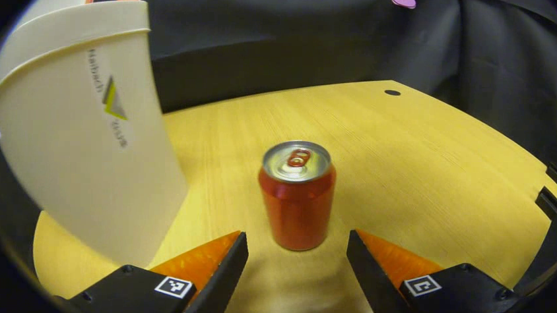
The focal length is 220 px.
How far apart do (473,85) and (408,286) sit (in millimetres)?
1015

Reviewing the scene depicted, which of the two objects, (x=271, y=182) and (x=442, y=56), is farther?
(x=442, y=56)

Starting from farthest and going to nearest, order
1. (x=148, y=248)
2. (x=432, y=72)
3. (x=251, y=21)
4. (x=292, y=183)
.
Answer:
(x=432, y=72)
(x=251, y=21)
(x=148, y=248)
(x=292, y=183)

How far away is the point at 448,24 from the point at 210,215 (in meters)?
0.937

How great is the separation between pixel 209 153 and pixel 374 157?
274 mm

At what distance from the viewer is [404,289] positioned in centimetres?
6.0

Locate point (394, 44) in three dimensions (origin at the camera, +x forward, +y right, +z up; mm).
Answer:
(509, 362, 410)

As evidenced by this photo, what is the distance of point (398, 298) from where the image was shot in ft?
0.193

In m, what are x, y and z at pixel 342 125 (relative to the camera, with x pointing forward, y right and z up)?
(0.397, 0.126, 0.069)

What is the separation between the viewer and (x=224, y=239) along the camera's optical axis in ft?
0.437

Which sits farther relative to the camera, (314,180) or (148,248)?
(148,248)

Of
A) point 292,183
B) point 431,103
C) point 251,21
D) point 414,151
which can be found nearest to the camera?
point 292,183

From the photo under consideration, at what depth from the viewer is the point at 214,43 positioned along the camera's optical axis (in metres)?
0.408

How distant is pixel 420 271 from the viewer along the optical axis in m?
0.074

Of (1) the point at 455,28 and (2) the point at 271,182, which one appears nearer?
(2) the point at 271,182

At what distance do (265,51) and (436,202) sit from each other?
0.506 m

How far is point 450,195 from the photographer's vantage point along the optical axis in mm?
211

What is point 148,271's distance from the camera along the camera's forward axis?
7.4 centimetres

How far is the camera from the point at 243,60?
1.537 ft

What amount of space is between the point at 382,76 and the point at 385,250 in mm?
670

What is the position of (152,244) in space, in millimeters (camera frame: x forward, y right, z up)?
(181, -139, -107)

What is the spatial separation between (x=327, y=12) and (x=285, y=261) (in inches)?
23.61

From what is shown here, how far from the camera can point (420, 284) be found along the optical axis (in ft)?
0.190
